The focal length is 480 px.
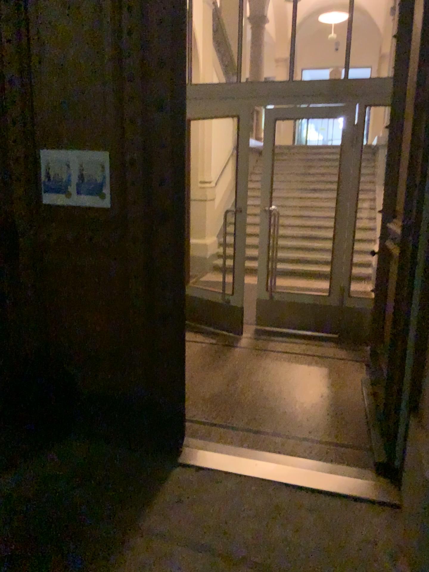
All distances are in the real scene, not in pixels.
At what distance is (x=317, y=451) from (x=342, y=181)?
2.64m

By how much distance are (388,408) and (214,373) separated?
163 centimetres

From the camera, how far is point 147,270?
2609mm

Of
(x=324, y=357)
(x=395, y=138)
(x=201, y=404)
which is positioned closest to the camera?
(x=395, y=138)

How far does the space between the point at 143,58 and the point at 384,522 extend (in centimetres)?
253

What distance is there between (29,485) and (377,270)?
2.40 m

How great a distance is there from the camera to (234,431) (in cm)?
303

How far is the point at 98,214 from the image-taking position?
2.65 meters

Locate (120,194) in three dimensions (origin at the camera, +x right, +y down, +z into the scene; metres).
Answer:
(-0.50, -0.46, 2.59)

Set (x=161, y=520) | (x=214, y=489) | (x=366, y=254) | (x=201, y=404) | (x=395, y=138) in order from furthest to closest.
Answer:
1. (x=366, y=254)
2. (x=201, y=404)
3. (x=395, y=138)
4. (x=214, y=489)
5. (x=161, y=520)

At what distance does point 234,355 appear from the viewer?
4.30 m

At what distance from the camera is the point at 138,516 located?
226 cm

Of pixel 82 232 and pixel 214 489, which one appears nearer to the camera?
pixel 214 489

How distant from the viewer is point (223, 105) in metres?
4.53

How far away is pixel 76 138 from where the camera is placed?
8.54 ft

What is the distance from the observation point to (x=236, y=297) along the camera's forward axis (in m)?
4.85

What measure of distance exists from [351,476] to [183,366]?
3.74ft

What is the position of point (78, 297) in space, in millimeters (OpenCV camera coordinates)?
(-797, 103, 2811)

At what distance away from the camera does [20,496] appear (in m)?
2.40

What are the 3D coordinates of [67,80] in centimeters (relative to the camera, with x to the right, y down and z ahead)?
(-78, -107, 256)

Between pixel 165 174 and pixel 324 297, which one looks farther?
pixel 324 297

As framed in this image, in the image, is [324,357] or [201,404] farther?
[324,357]

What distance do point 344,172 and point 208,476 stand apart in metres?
3.08
